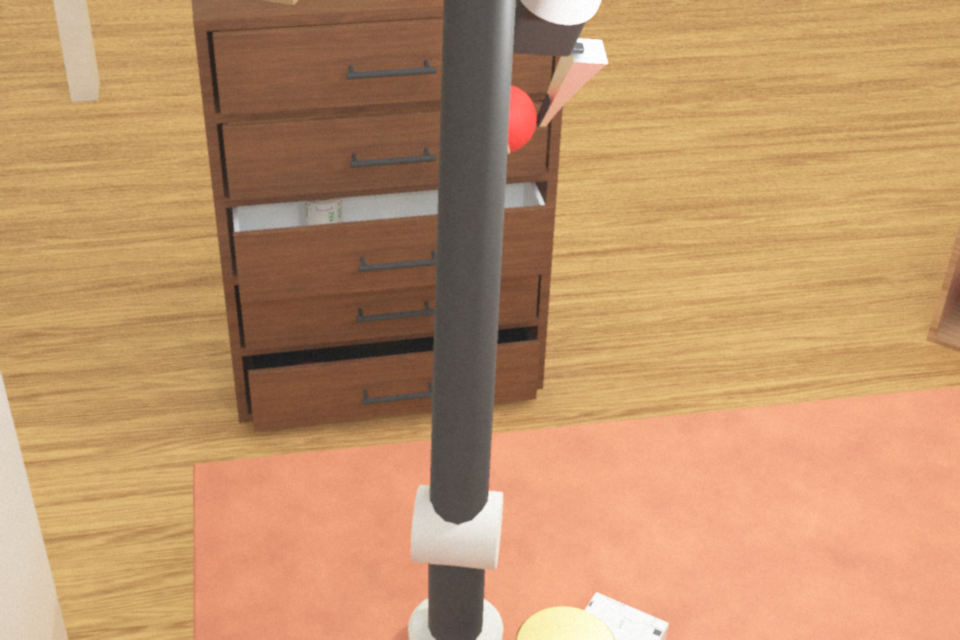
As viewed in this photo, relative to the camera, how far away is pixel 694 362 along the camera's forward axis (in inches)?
102.09

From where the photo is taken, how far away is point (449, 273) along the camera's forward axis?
93.0 cm

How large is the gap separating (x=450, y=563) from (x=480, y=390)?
16.0 centimetres

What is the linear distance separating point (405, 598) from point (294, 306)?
1.137 m

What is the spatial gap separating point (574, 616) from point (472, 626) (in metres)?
0.118

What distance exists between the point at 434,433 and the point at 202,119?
2.522 metres

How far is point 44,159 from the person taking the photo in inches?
124.79

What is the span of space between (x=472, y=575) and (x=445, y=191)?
1.112 ft

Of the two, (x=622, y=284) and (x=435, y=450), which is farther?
(x=622, y=284)

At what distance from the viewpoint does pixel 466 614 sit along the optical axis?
1087 millimetres

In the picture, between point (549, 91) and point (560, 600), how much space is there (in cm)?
46.9

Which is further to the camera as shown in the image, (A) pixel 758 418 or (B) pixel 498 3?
(A) pixel 758 418

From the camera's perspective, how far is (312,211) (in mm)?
2207

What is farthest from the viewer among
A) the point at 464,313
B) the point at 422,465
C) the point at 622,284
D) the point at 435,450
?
the point at 622,284

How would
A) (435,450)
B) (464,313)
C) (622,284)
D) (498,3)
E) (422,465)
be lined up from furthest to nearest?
(622,284), (422,465), (435,450), (464,313), (498,3)

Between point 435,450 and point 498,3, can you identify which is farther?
point 435,450

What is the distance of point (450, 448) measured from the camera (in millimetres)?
995

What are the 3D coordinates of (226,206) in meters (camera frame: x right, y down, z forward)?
(-0.418, -0.187, 2.136)

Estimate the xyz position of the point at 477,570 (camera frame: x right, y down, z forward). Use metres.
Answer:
(-0.002, 0.205, 1.063)

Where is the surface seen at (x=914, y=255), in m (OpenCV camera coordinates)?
(0.980, -0.146, 2.925)

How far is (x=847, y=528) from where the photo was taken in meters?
1.283

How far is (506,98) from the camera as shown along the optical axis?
2.881 ft

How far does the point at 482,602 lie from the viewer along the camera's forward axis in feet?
3.605
